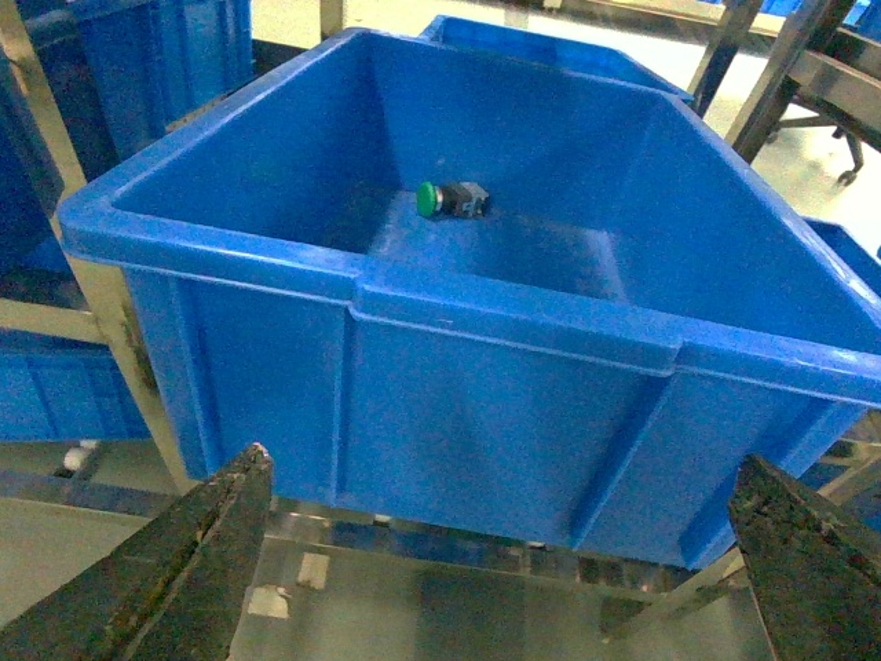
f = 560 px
[request] Across, is the green button at (x=453, y=198) bigger than 5 centimetres? (yes/no)
[reply] no
[request] How long is the green button at (x=453, y=198) physically, in centimeters? A rough figure will do. Don't use digits.
[reply] eight centimetres
[request] Tell me how far into the scene the green button at (x=453, y=198) sits, measured from the camera. Measure in centimeters. A rough figure will do. Don't use digits.
[reply] sixty-one centimetres
